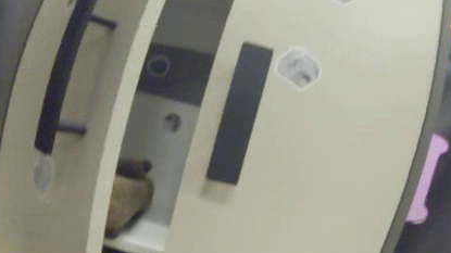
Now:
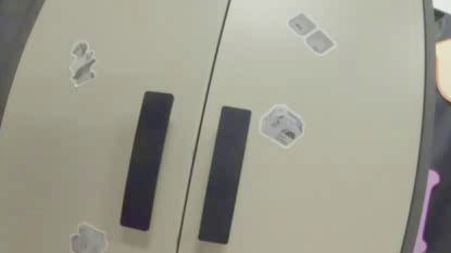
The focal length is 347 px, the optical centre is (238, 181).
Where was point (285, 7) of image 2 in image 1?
out of view
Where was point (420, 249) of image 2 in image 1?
[418, 215]
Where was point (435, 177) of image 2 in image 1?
[442, 145]
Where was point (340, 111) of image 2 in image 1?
[353, 64]
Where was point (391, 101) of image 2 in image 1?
[404, 60]
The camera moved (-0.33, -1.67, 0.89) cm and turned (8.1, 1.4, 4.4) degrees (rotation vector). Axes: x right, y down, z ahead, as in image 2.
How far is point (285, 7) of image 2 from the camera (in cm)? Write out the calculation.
Match in image 1: out of view, so can't triangulate
Depth ≈ 34.6 cm
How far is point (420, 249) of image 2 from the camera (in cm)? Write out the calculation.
Match in image 1: (418, 215)
Lens distortion: too large to triangulate
Depth ≈ 96.4 cm
